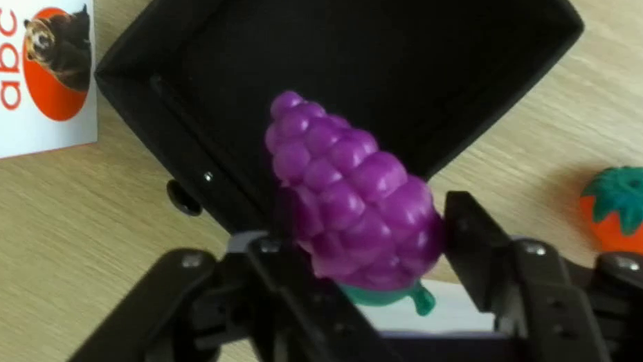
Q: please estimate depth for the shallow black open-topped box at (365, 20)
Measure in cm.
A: Close to 27 cm.
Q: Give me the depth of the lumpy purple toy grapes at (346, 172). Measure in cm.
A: That's 16 cm.
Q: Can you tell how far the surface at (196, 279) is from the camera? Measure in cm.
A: That's 11 cm.
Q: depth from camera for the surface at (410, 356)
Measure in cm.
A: 9 cm.
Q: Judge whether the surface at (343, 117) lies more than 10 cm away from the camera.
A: yes
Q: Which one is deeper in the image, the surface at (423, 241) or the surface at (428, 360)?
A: The more distant is the surface at (423, 241).
